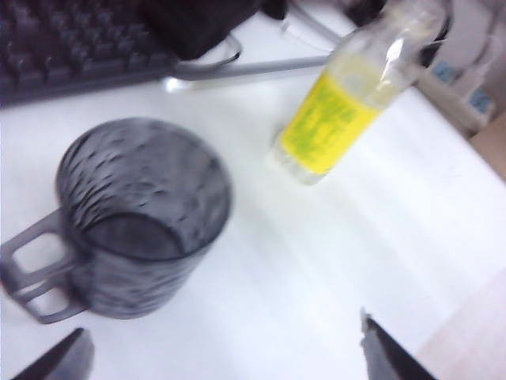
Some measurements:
how far should the hand go to the side and up or down to be in front of the black keyboard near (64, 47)

left 14.5 centimetres, then up 4.1 centimetres

Checking alignment with the dark cup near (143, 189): does the arm go left or right?

left

Should you shift left or right to be lined up with the bottle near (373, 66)?

right

